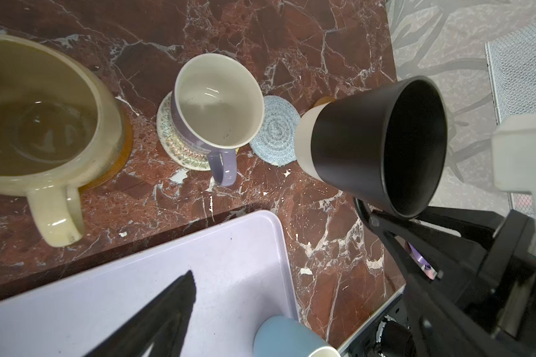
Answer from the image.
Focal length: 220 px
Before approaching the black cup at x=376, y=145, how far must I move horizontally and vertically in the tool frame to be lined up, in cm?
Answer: 4 cm to the right and 4 cm up
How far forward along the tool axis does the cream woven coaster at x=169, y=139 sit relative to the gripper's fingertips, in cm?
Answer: 18 cm
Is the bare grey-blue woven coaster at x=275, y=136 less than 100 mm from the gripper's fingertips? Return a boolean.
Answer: false
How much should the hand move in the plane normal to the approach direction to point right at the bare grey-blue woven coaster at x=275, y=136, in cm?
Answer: 4 cm to the left and 3 cm down
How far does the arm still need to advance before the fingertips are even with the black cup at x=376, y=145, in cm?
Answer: 5 cm
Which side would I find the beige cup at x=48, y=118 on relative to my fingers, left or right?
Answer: left
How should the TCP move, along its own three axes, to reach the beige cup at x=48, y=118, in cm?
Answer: 23 cm to the left, 3 cm up and 13 cm forward
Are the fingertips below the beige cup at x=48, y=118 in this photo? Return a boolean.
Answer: true
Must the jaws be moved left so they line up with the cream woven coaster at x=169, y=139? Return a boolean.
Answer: true
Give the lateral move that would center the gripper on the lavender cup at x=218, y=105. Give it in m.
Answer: 0.11 m to the left
